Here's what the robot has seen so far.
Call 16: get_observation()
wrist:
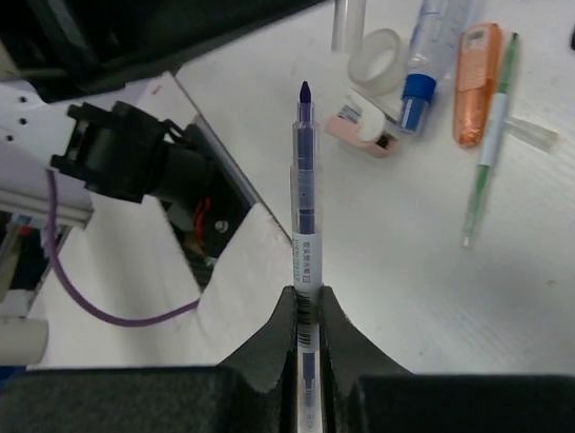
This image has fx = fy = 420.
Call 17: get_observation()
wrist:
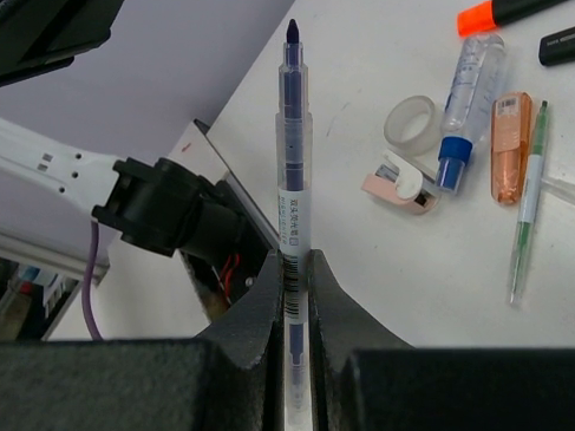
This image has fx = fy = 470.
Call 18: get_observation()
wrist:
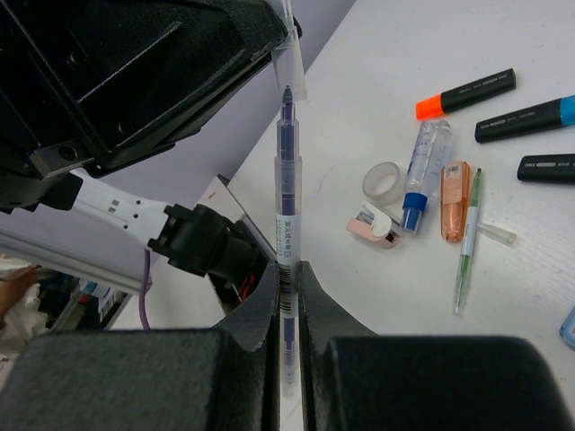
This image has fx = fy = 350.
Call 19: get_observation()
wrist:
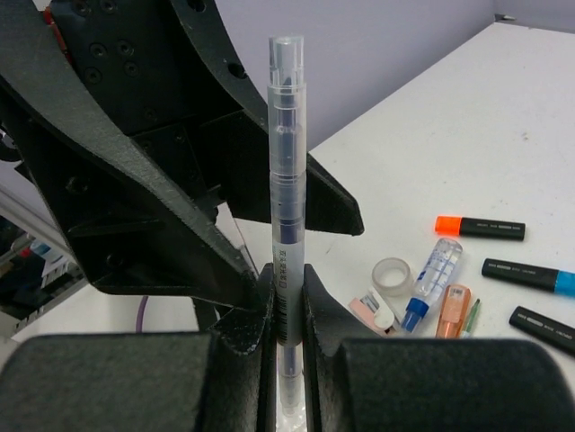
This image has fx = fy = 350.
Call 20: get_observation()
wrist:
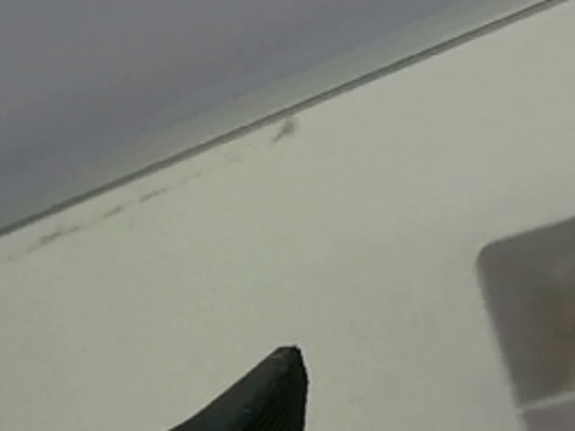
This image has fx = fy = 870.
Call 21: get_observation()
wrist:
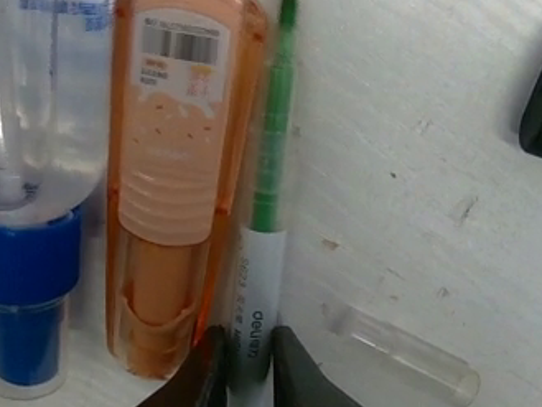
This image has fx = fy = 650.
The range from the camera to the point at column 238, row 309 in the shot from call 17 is 10 centimetres.
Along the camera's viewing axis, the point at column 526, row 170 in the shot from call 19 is 49 centimetres out.
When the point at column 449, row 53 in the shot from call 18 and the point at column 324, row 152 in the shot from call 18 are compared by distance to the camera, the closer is the point at column 449, row 53 in the shot from call 18.
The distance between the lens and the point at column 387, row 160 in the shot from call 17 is 38 centimetres.
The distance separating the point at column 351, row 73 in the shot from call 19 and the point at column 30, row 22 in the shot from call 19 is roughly 72 centimetres.
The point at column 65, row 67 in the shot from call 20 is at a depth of 51 centimetres.
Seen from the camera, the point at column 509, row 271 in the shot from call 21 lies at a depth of 14 centimetres.
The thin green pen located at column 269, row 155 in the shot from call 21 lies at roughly 13 centimetres from the camera.
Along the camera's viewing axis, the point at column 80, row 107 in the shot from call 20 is 54 centimetres out.
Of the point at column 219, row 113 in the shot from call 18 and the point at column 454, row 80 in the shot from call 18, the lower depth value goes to the point at column 454, row 80 in the shot from call 18.
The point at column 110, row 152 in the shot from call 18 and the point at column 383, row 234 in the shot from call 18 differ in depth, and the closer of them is the point at column 110, row 152 in the shot from call 18.
